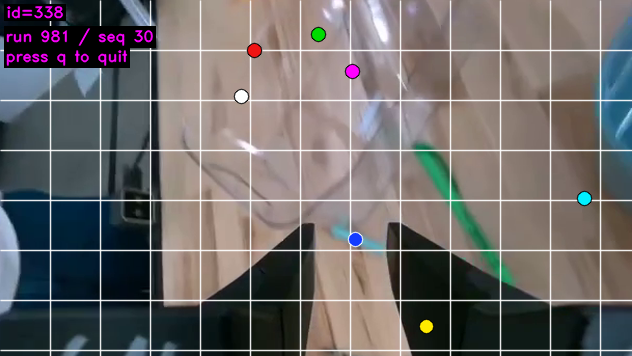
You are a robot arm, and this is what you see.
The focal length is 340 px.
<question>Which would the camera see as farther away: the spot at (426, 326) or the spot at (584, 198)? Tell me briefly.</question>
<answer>The spot at (584, 198) sits farther back.</answer>
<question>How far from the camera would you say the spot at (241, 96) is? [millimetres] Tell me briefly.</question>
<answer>About 437 millimeters from the camera.</answer>
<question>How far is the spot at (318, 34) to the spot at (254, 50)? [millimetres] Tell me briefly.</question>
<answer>They're about 97 millimeters apart.</answer>
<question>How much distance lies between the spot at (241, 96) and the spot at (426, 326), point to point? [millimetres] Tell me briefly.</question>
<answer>I get 406 millimeters.</answer>
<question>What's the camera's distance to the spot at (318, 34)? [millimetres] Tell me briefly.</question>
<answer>That's 397 millimeters.</answer>
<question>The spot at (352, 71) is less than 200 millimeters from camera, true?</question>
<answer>No</answer>
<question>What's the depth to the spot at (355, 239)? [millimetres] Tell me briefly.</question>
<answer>Roughly 310 millimeters.</answer>
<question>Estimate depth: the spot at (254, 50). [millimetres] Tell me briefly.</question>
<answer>Looks like 446 millimeters.</answer>
